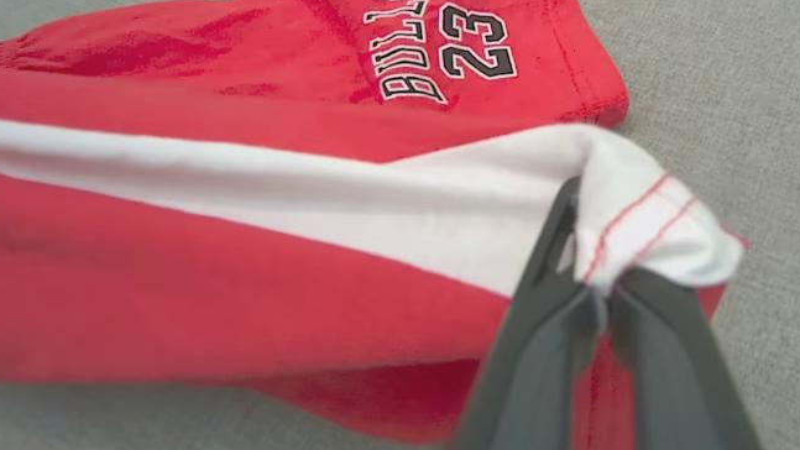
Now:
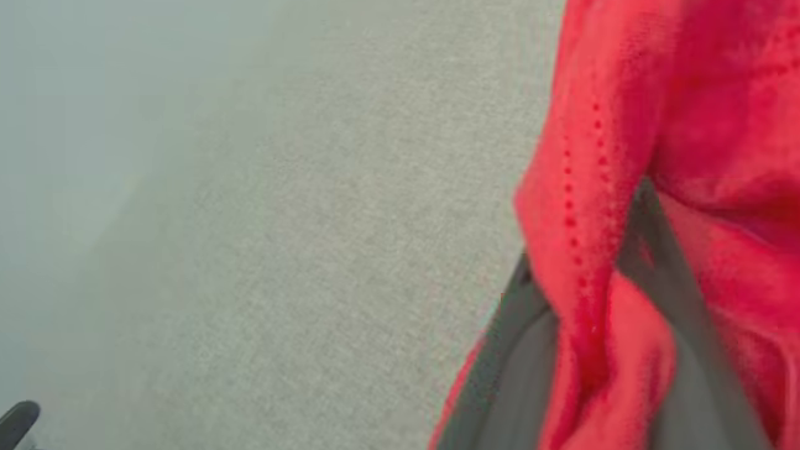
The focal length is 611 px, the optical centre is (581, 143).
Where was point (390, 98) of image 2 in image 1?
out of view
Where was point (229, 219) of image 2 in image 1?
out of view
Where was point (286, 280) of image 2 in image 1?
hidden
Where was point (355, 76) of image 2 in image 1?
out of view
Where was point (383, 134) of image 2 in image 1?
out of view
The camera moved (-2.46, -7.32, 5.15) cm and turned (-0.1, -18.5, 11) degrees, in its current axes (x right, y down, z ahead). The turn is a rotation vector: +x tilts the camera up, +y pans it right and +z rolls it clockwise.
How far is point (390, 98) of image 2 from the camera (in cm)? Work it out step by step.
In image 1: out of view, so can't triangulate
Depth ≈ 39.6 cm
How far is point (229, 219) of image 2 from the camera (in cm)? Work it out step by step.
In image 1: out of view, so can't triangulate
Depth ≈ 40.9 cm
